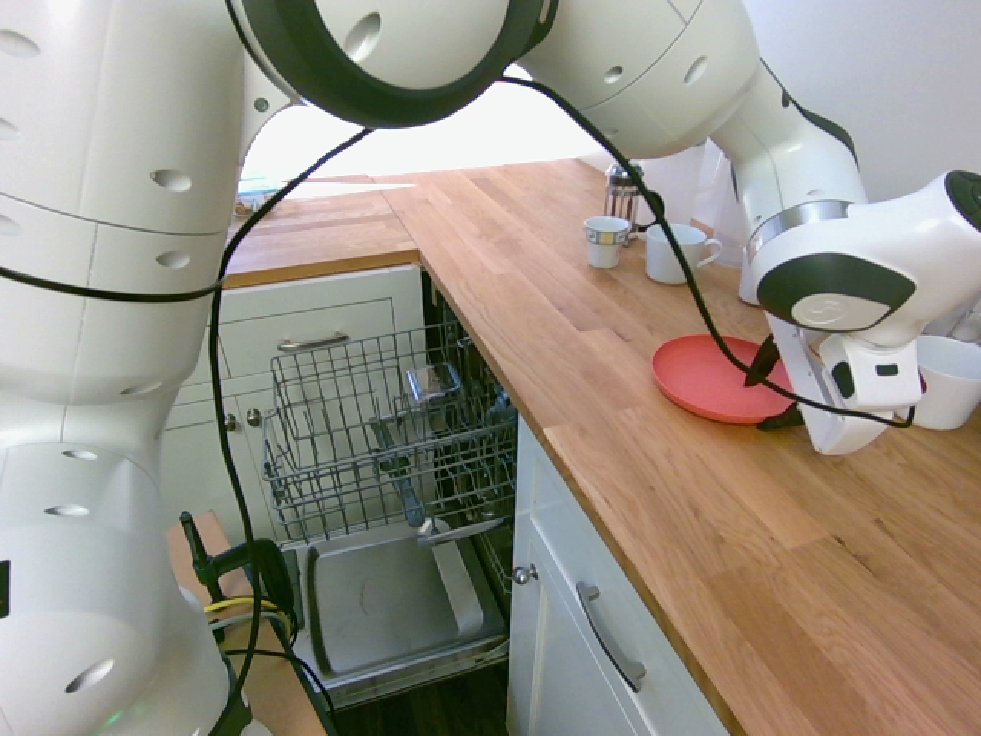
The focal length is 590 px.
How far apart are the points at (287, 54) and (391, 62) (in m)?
0.038
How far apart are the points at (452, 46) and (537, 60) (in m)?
0.120
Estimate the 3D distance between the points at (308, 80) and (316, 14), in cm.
2.7
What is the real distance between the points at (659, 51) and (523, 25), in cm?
10.6
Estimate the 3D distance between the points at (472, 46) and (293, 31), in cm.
6.0
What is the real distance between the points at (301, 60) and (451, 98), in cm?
5.3
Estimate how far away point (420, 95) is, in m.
0.213
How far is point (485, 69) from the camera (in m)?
0.218
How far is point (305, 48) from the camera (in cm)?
19.6
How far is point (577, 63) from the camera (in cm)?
29.9
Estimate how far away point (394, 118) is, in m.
0.220
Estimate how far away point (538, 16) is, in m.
0.229
